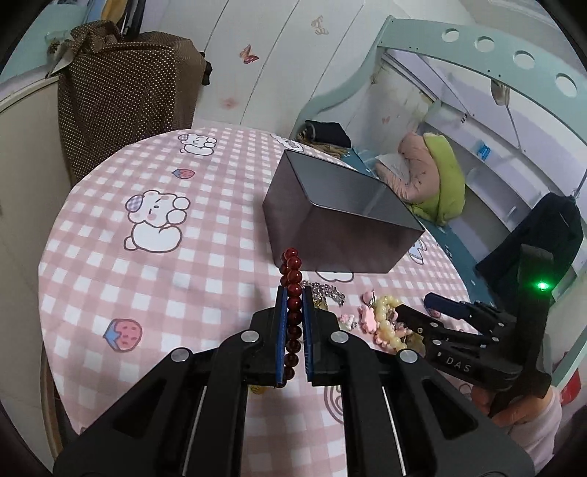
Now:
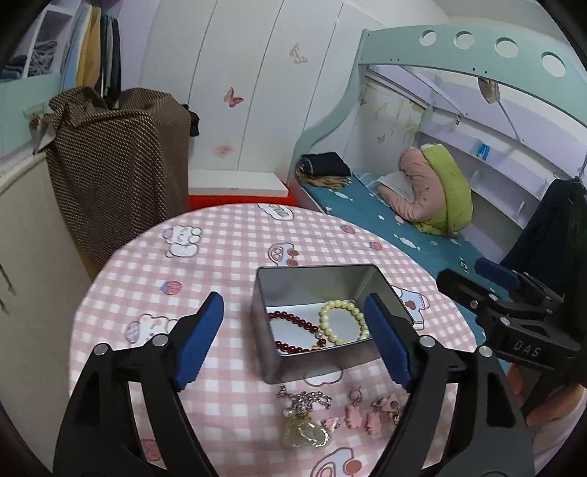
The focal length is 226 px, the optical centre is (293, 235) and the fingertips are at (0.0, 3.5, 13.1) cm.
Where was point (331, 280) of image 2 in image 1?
[345, 183]
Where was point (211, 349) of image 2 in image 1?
[220, 225]
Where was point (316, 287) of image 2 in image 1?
[333, 185]
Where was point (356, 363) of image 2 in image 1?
[365, 270]
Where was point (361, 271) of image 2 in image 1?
[373, 185]
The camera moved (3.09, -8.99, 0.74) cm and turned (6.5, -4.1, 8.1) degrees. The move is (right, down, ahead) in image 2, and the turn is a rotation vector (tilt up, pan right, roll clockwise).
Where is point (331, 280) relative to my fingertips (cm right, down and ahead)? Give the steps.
Same point in image 1: (345, 183)
Lens distortion: small
With the camera's turn undone = (345, 183) rotated by (-6.5, 4.1, -8.1) degrees = (355, 201)
Parallax in y = 201 - 280 = -79 px
Pixels from centre = 201 - 235 = -34 px
Depth = (focal length · move down - pixels from centre · move ahead) / parallax = (226 · (-8.99) - (-34) · 0.74) / (-79) = (-2031.74 - (-25.16)) / (-79) = -2006.58 / (-79) = 25.4 cm
Right of the camera = (x - centre x) · depth / focal length = (331 - 293) · 25.4 / 226 = 4.3 cm
Down from the camera = (y - centre y) · depth / focal length = (280 - 235) · 25.4 / 226 = 5.1 cm
Offset = (right, down, depth) - fingertips = (4.3, 5.1, 25.4) - (0.0, 3.5, 13.1) = (4.3, 1.6, 12.3) cm
If I closed now, would that point be between the fingertips? no
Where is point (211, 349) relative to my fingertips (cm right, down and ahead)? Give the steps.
Same point in image 1: (220, 225)
Lens distortion: too large to triangulate
Estimated depth ≈ 19.2 cm
Right of the camera ≈ -8.2 cm
Down from the camera ≈ 11.2 cm
Offset = (right, down, depth) - fingertips = (-8.2, 11.2, 19.2) - (0.0, 3.5, 13.1) = (-8.2, 7.7, 6.1) cm
If I closed now, would that point be between the fingertips? no
